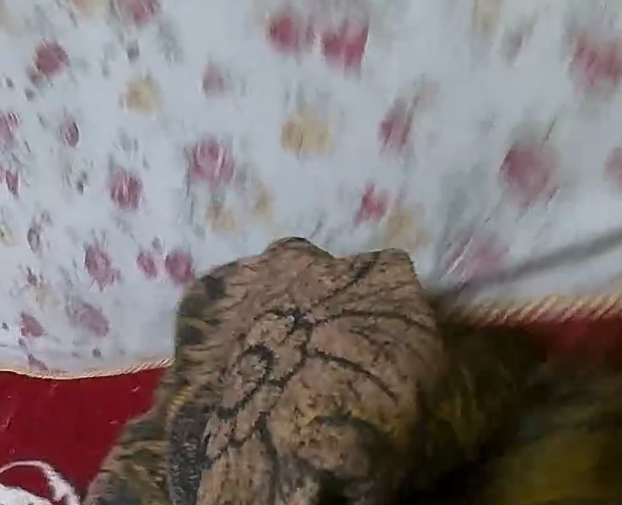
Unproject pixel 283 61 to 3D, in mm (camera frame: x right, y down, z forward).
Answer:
(-11, -96, 246)

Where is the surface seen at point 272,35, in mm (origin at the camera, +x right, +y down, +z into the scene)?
(-15, -111, 246)

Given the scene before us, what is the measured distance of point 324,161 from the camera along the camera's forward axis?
0.812 feet

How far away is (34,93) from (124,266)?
141 mm

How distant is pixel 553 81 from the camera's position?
19.9 cm

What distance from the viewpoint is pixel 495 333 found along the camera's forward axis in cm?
22.8

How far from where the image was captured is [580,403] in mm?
171

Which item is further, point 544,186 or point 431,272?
point 431,272

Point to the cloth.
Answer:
(305, 404)

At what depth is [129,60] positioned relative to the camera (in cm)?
27.7

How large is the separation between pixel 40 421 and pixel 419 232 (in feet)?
0.995

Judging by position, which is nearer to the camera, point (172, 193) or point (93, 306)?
point (172, 193)

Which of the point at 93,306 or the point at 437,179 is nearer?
the point at 437,179

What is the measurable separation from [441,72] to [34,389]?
38.6 centimetres

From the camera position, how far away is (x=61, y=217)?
12.73 inches

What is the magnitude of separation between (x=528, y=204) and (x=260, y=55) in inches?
5.65

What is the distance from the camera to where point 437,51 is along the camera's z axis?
0.218 metres

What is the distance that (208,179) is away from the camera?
27.4 centimetres
